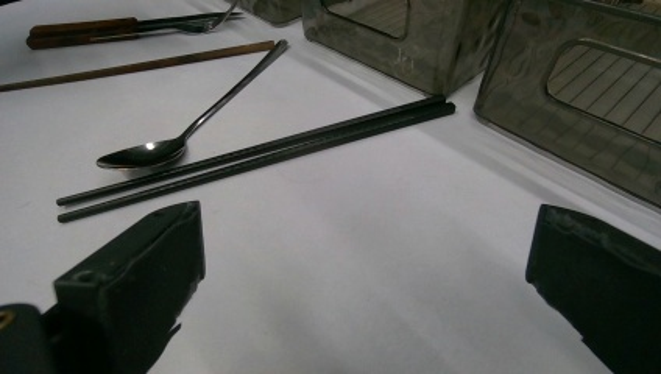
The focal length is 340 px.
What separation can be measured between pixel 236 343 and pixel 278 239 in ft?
0.164

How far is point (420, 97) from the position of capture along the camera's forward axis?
0.231m

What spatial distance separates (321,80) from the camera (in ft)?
0.838

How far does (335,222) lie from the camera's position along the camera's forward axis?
170 mm

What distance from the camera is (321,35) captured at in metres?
0.281

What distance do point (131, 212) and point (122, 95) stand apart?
0.420ft

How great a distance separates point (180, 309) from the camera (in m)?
0.074

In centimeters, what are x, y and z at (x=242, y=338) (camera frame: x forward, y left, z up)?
(13.5, 3.5, -6.1)

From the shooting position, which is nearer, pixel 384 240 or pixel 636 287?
pixel 636 287

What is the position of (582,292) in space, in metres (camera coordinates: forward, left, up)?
(0.072, -0.054, -0.023)

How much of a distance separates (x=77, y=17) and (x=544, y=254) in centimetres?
48.5

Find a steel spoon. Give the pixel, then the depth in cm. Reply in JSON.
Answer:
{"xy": [141, 155], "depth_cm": 19.9}

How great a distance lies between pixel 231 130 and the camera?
0.225 meters

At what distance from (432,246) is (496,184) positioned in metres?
0.054

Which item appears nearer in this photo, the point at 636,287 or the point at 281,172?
the point at 636,287

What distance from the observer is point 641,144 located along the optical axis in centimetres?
15.3

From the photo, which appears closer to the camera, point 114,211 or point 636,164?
point 636,164

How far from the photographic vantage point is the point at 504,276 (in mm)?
146
